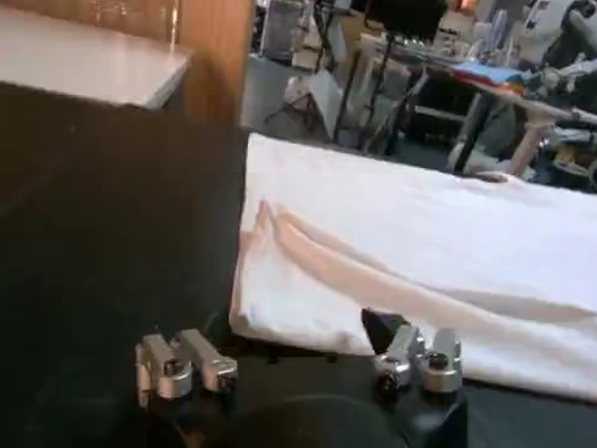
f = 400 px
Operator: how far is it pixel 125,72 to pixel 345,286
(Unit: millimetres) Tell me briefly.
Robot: It's about 605 mm.
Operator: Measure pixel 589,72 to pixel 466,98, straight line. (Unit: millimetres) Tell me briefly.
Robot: About 1569 mm, straight-line.
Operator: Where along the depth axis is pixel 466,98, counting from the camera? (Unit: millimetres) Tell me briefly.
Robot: I'd estimate 4113 mm.
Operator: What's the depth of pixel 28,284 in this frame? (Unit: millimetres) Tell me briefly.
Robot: 229 mm, roughly.
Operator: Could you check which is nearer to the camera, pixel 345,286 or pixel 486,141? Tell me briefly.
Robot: That's pixel 345,286.
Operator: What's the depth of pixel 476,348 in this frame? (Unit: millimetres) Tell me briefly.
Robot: Pixel 476,348 sits about 272 mm away.
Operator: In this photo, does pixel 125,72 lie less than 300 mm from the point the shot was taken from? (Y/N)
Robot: N
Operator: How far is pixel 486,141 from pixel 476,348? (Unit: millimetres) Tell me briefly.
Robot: Approximately 3340 mm.
